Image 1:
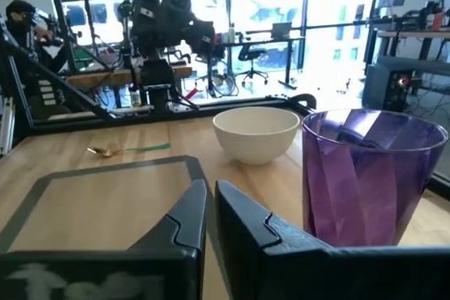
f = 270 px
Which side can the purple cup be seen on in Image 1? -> right
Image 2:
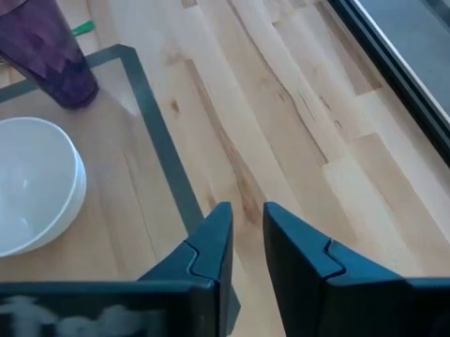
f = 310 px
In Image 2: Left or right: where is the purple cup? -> left
